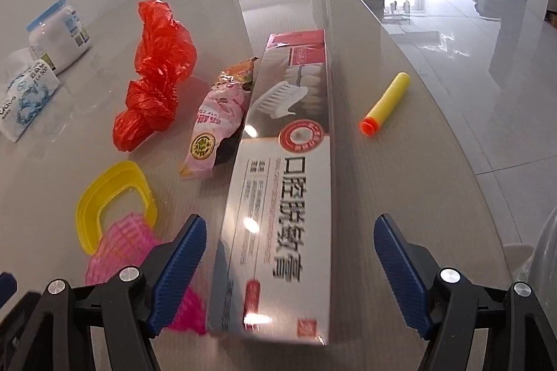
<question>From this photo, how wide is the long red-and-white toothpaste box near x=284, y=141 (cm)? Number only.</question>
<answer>5.2</answer>
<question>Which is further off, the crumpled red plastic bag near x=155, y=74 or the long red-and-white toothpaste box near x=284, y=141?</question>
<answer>crumpled red plastic bag</answer>
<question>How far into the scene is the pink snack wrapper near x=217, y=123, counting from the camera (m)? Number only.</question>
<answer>0.189</answer>
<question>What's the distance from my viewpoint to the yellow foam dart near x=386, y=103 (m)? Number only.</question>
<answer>0.192</answer>
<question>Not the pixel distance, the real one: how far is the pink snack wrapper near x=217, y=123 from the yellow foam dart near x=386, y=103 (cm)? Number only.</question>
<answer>12.4</answer>
